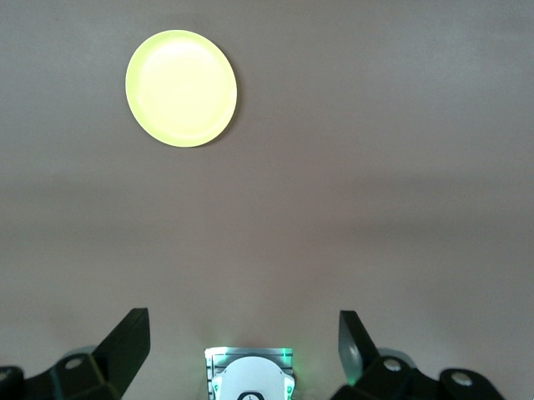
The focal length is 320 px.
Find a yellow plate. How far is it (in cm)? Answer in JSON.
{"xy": [182, 87], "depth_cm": 54.7}
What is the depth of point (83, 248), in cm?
64.4
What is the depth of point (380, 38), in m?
0.52
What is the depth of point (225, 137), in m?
0.57
